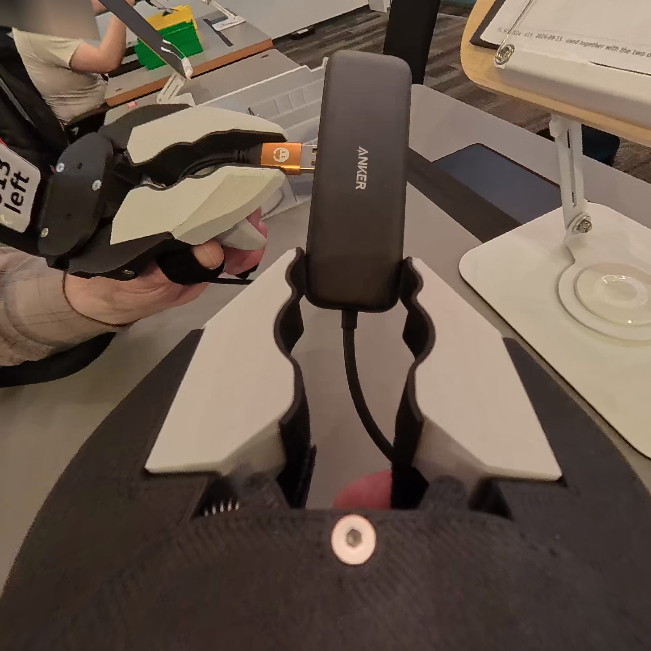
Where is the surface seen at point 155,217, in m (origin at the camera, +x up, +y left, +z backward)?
(0.051, 0.077, -0.168)

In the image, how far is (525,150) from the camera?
0.42 metres

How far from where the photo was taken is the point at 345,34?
148.95 inches

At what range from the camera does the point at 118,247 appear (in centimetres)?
17.7

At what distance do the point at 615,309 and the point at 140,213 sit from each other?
323 millimetres

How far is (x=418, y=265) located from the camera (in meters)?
0.12

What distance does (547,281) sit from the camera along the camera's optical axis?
0.973 ft

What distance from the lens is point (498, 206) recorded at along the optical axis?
0.38 m

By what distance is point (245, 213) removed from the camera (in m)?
0.16

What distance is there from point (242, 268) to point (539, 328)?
0.766 feet

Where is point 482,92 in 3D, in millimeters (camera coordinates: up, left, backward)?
(1556, -1043, -2173)

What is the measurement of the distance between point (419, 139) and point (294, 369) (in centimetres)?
53.1

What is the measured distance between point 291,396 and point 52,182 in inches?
8.67

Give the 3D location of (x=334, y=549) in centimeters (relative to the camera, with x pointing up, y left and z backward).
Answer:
(-3.0, -0.2, -5.3)

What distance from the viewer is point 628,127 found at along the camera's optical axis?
0.16 m

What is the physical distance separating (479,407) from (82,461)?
2.92 inches

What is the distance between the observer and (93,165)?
194mm

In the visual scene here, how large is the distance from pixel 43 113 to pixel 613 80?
2.31 metres
